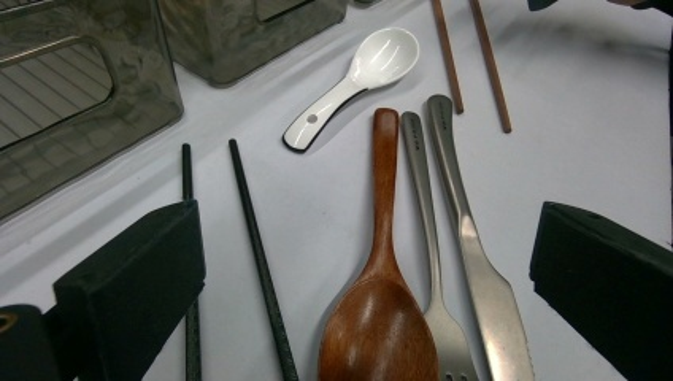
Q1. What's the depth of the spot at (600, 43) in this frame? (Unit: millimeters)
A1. The depth is 343 millimetres.

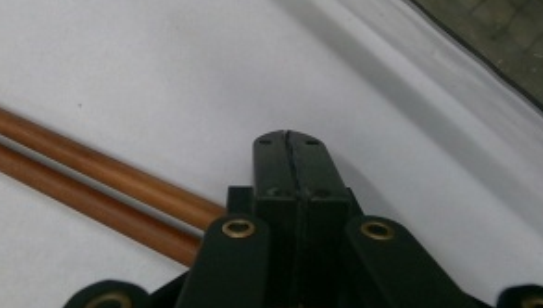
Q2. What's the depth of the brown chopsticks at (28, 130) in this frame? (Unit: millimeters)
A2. The depth is 110 millimetres.

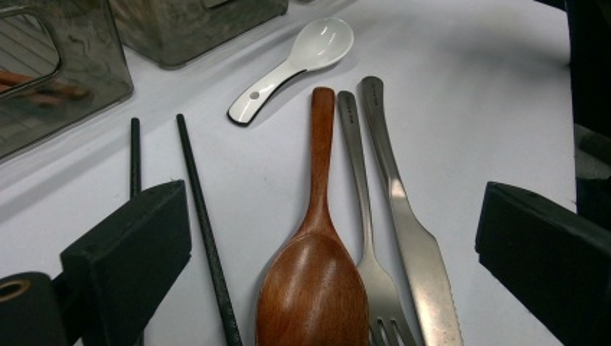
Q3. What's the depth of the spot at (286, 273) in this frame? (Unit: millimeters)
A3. The depth is 123 millimetres.

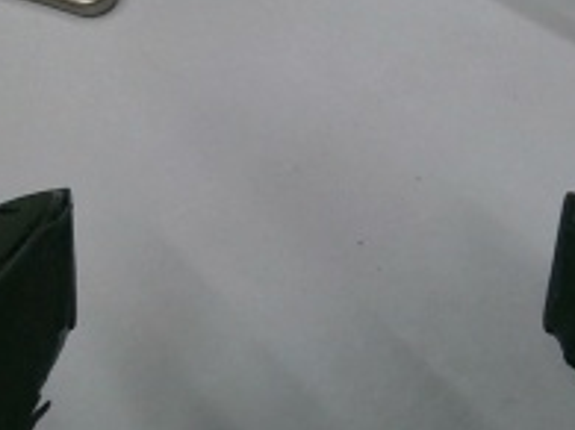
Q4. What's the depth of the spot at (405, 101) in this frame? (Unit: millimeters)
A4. The depth is 166 millimetres.

